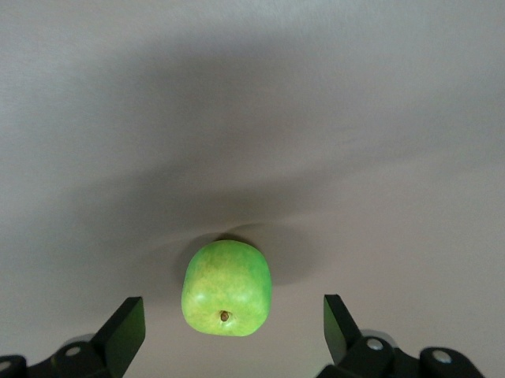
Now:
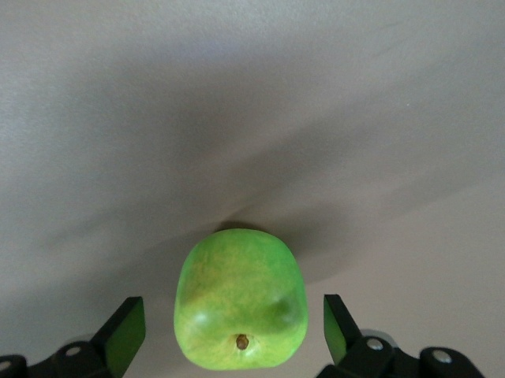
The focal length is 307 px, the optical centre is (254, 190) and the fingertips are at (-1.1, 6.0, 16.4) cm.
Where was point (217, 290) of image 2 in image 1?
[214, 280]
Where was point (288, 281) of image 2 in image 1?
[260, 282]
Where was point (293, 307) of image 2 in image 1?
[261, 298]
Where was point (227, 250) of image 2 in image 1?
[224, 255]
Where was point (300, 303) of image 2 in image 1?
[266, 297]
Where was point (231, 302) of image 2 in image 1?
[221, 289]
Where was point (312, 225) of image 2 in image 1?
[288, 242]
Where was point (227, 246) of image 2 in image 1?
[224, 252]
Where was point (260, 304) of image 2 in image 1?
[240, 293]
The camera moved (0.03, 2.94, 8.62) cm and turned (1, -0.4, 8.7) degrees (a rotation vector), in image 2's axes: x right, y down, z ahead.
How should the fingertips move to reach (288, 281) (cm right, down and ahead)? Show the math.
In image 1: (260, 282)
Lens distortion: small
Without the rotation = (260, 282) rotated by (-1, 0.4, -8.7) degrees = (277, 286)
Disparity in x = 277 − 288 = -11 px
Pixels from centre = 277 − 254 = 23 px
Depth = (focal length × move right − pixels from centre × move ahead) / disparity = (307 × 0.03 − 23 × 8.62) / (-11) = (9.21 − 198.26) / (-11) = -189.05 / (-11) = 17.2 cm
Right of the camera = (x − centre x) × depth / focal length = (288 − 254) × 17.2 / 307 = 1.9 cm
Down from the camera = (y − centre y) × depth / focal length = (281 − 190) × 17.2 / 307 = 5.1 cm
Offset = (right, down, depth) − fingertips = (1.9, 5.1, 17.2) − (-1.1, 6.0, 16.4) = (3.0, -0.9, 0.8) cm
Is that point where the fingertips would close? maybe
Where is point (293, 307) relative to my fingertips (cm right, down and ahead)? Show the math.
In image 1: (261, 298)
Lens distortion: small
Without the rotation = (261, 298) rotated by (-1, 0.4, -8.7) degrees = (280, 302)
Disparity in x = 280 − 293 = -13 px
Pixels from centre = 280 − 254 = 26 px
Depth = (focal length × move right − pixels from centre × move ahead) / disparity = (307 × 0.03 − 26 × 8.62) / (-13) = (9.21 − 224.12) / (-13) = -214.91 / (-13) = 16.5 cm
Right of the camera = (x − centre x) × depth / focal length = (293 − 254) × 16.5 / 307 = 2.1 cm
Down from the camera = (y − centre y) × depth / focal length = (307 − 190) × 16.5 / 307 = 6.3 cm
Offset = (right, down, depth) − fingertips = (2.1, 6.3, 16.5) − (-1.1, 6.0, 16.4) = (3.2, 0.3, 0.1) cm
Is that point where the fingertips would close? maybe
